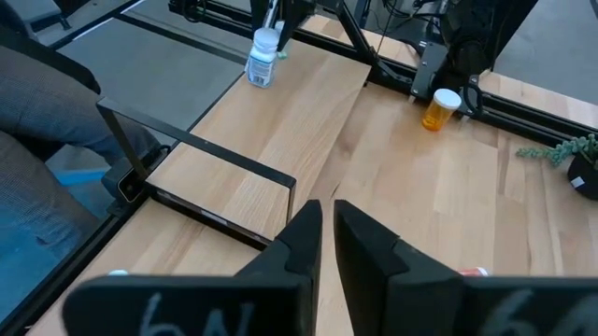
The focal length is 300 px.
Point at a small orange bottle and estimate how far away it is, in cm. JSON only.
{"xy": [445, 103], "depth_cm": 51.4}
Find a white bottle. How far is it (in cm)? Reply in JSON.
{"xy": [263, 55], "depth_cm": 46.6}
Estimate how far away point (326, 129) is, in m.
0.478
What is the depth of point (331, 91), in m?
0.535
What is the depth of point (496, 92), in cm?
64.3
